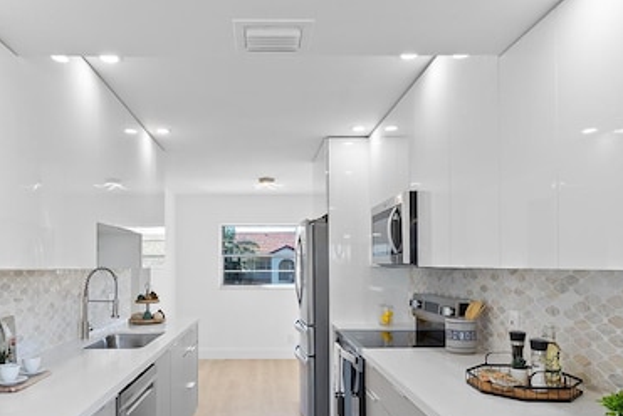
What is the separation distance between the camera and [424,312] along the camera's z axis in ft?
10.9

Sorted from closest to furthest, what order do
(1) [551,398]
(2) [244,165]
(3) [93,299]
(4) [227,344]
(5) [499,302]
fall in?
(1) [551,398], (5) [499,302], (3) [93,299], (2) [244,165], (4) [227,344]

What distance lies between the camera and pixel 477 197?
227 centimetres

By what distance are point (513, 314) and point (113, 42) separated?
7.02 ft

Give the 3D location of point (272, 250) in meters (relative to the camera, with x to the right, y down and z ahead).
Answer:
(-0.59, 0.65, 7.68)

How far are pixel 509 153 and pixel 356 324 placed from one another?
230cm

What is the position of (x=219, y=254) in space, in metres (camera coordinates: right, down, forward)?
(-1.38, 0.70, 7.56)

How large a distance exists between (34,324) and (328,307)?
228 centimetres

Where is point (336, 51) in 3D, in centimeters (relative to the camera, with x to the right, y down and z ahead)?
(9, -60, 212)

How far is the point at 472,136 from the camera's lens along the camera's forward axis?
234 cm

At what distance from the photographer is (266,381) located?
234 inches

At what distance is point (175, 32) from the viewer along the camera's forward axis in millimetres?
1926

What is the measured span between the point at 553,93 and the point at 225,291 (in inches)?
247

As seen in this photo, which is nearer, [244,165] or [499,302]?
[499,302]

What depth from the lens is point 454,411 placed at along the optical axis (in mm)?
1685

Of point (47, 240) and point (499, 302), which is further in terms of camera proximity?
point (499, 302)

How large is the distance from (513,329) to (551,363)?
656mm

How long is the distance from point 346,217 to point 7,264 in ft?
9.24

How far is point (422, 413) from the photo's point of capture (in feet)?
6.24

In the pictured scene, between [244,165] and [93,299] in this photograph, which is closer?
[93,299]

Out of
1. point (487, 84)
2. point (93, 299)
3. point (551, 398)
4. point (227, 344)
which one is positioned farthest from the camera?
point (227, 344)

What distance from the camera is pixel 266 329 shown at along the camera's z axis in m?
7.46

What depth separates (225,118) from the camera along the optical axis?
375cm
